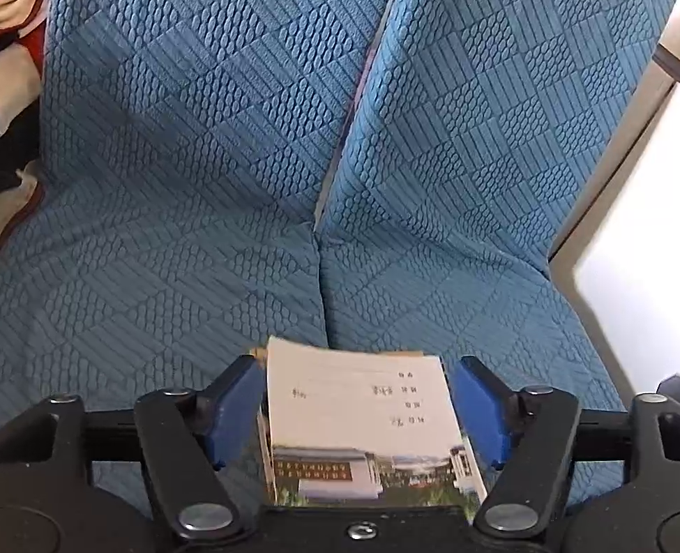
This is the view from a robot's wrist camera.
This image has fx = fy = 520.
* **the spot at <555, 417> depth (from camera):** 8.9 cm
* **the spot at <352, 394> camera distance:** 45.8 cm
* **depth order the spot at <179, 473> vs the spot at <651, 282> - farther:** The spot at <651, 282>
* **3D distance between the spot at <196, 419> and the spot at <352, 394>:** 37.2 cm
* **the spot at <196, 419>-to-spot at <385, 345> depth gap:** 46.3 cm
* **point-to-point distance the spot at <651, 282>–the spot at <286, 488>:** 57.3 cm
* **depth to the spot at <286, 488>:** 37.7 cm
